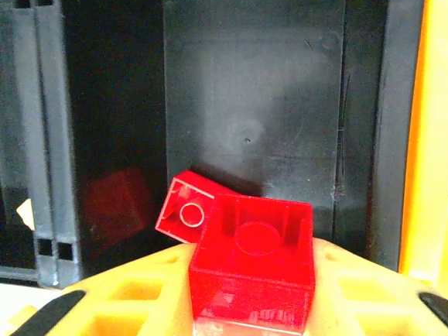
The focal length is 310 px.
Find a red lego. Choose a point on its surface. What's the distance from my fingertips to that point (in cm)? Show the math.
Where the fingertips would meet: pixel (250, 259), depth ~ 9.4 cm
Red lego: pixel (251, 268), depth ~ 7.4 cm
Ahead = object depth - fingertip depth = 7.4 - 9.4 = -2.0 cm
Right of the fingertips ~ 0.0 cm
Down from the fingertips ~ -0.5 cm
Distance = sqrt(ahead**2 + right**2 + down**2) = sqrt((-2.0)**2 + 0.0**2 + (-0.5)**2) = 2.1 cm
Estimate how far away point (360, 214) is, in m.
0.11
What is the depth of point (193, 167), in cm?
17.9
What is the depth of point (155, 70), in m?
0.16
